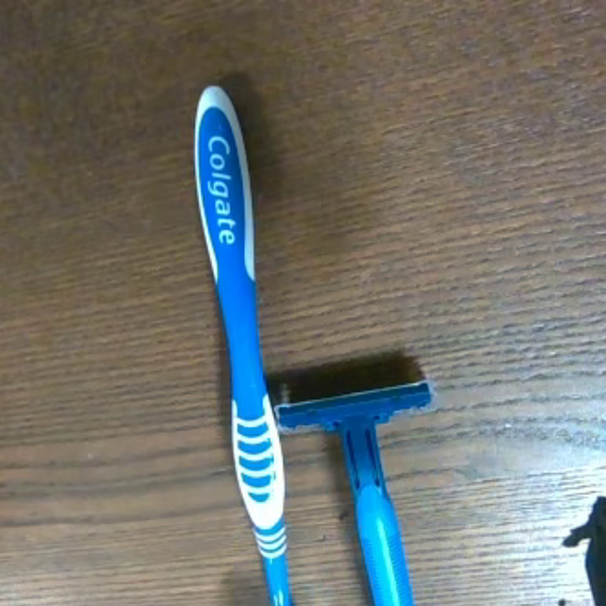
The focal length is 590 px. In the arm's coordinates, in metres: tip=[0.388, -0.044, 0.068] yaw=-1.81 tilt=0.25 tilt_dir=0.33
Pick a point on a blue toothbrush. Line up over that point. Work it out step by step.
Blue toothbrush: pixel (216, 119)
Where the gripper would land: (291, 404)
Error right in the image ≈ -0.020 m
Error up in the image ≈ 0.072 m
Image right, in the arm's axes = (cos(yaw), sin(yaw)) = (cos(-1.81), sin(-1.81)) = (-0.237, -0.972)
Image up, in the arm's axes = (-sin(yaw), cos(yaw)) = (0.972, -0.237)
Move = error right · image right + error up · image up = -0.020 · (-0.237, -0.972) + 0.072 · (0.972, -0.237) = (0.075, 0.002) m
New position = tip + move = (0.388, -0.044) + (0.075, 0.002) = (0.463, -0.042) m
Length of the move = √(0.075² + 0.002²) = 0.075 m
Lined up before moving (within 0.02 m)? 0.075 ≥ 0.02, so no
